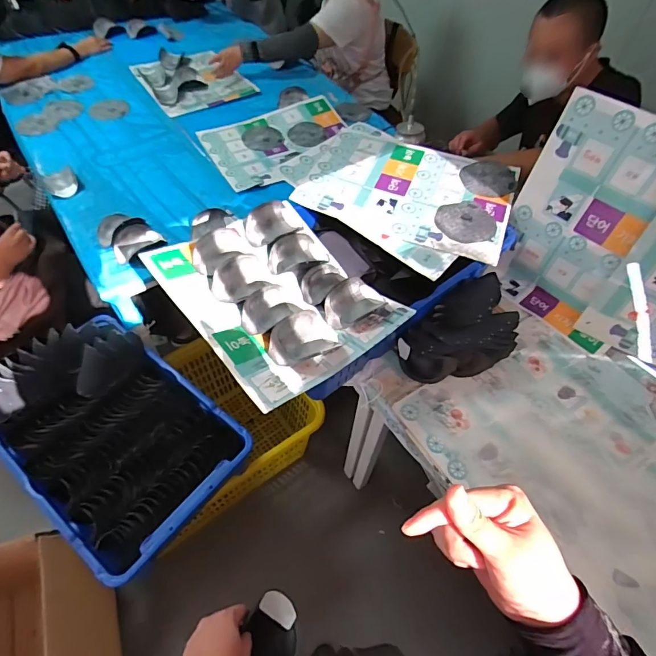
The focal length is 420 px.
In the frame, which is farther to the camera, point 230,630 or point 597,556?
point 597,556

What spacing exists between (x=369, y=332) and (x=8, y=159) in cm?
127.7

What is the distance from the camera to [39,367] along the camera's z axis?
112.9cm

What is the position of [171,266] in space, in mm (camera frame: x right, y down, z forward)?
(-338, -133, 912)

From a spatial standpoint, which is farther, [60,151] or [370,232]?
[60,151]

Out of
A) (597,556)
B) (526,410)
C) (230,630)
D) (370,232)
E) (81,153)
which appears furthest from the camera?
(81,153)

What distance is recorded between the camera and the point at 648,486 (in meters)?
0.87

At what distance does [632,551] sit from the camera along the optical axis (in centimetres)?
81.4

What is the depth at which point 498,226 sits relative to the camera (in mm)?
1078

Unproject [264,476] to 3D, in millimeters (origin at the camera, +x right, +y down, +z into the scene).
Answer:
(-240, 561, 1599)

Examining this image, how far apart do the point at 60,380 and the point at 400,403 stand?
917 mm

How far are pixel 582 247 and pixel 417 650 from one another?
1362 millimetres

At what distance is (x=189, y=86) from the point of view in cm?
179.2

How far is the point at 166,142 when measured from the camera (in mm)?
1550

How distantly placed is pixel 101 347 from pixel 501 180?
1192 mm

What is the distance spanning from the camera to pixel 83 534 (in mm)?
976

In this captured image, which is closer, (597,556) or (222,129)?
(597,556)

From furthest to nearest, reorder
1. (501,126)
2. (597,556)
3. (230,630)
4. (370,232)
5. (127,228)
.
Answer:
(501,126) → (127,228) → (370,232) → (597,556) → (230,630)

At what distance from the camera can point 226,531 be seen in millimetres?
1556

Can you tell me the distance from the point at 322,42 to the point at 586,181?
4.665ft

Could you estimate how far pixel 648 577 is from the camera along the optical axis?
0.80 meters

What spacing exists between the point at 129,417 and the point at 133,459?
143 mm

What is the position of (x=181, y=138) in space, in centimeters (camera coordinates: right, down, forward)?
(-54.1, -70.2, 156.7)
